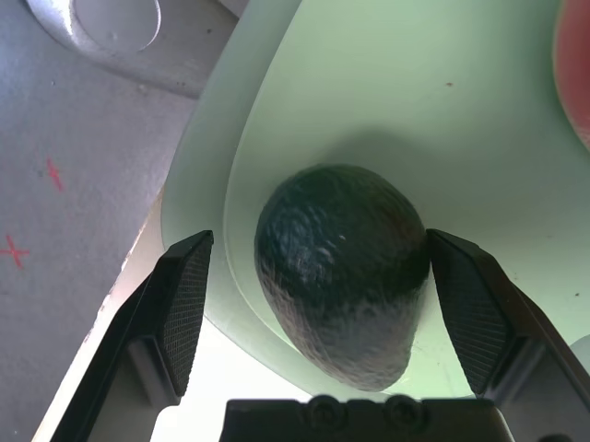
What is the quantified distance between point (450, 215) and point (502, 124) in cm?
4.0

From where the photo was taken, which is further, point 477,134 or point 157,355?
point 477,134

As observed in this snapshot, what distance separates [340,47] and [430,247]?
0.275 ft

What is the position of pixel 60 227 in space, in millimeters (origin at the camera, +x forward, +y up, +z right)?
(1137, -23, -725)

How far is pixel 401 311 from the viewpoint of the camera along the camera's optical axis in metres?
0.11

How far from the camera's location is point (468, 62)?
13.6 cm

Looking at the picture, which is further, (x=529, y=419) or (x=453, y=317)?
(x=453, y=317)

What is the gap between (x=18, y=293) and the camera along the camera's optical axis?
1.22 metres

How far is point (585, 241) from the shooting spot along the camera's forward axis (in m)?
0.14

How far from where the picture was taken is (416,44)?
0.14 m

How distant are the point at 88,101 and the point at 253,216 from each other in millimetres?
1082

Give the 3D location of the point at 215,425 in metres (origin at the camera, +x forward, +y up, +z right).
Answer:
(0.194, -0.111, -0.040)

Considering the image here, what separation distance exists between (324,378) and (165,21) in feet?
1.03

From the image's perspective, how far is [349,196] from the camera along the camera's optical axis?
0.359ft

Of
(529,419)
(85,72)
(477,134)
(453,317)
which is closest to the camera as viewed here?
(529,419)

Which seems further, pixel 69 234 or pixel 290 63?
pixel 69 234

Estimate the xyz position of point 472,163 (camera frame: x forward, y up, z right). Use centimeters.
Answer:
(14.4, 2.3, 7.3)

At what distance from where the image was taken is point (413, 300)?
11.4 centimetres

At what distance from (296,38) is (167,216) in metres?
0.10

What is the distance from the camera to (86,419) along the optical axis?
2.38 inches

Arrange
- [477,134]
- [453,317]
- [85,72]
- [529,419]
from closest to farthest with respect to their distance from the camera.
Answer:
[529,419] → [453,317] → [477,134] → [85,72]

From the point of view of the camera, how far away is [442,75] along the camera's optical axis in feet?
0.45

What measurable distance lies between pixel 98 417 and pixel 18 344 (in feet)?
5.20
